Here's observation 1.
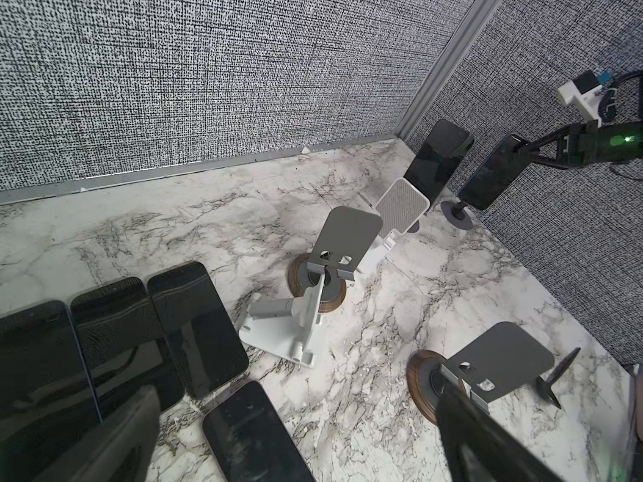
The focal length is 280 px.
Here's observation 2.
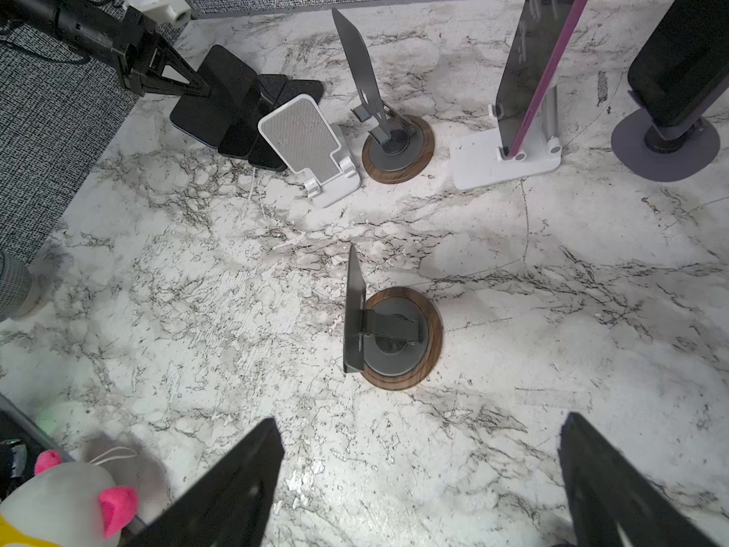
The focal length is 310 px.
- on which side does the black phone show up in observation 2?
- Right.
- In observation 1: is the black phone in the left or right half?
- Left.
